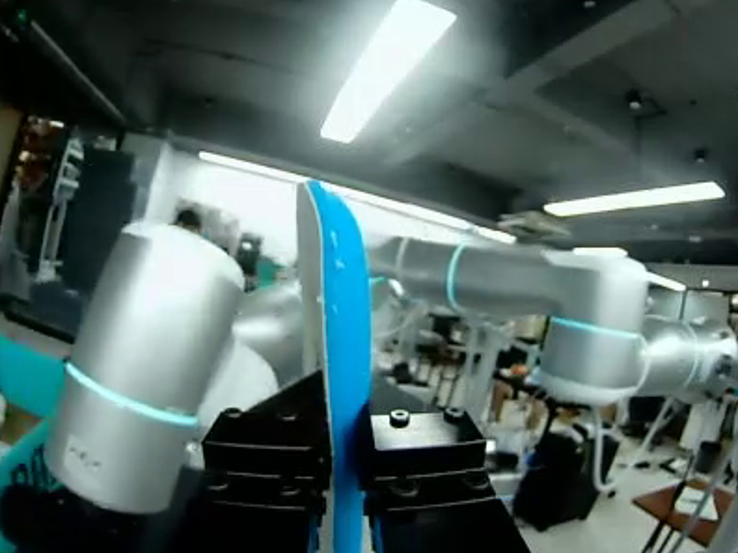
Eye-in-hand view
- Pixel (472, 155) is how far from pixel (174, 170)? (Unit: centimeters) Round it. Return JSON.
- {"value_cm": 351}
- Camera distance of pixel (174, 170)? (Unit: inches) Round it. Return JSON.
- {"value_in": 166}
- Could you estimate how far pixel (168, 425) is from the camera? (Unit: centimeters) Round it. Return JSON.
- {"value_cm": 21}
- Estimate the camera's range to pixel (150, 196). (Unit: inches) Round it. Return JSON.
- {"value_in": 163}
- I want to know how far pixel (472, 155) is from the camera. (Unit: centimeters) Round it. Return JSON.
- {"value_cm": 410}
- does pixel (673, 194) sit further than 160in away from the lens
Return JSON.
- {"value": false}
